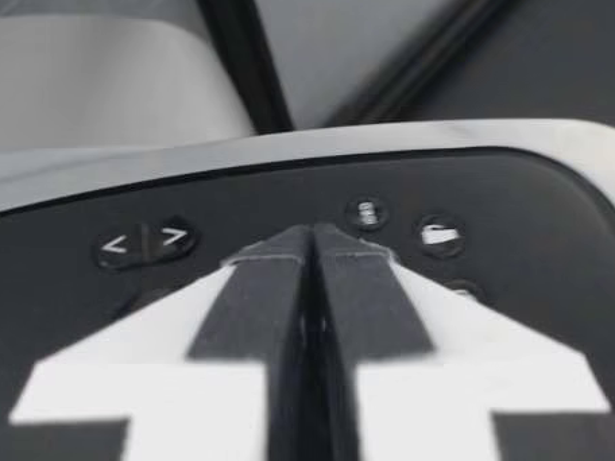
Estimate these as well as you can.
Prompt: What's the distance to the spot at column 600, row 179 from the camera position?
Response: Approximately 185 mm

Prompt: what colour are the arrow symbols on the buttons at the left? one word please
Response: white

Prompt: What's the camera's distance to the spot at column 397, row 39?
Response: Approximately 502 mm

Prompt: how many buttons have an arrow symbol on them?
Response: two buttons

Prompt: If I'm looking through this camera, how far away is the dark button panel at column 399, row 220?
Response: Approximately 174 mm

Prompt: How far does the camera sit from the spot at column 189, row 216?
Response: Approximately 176 mm

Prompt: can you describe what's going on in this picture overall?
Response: a gripper with black and white fingers is pointing at a dark panel with a pale border. the panel has some small round and oval buttons with light markings on them. behind it there are blurry grey surfaces and dark strips.

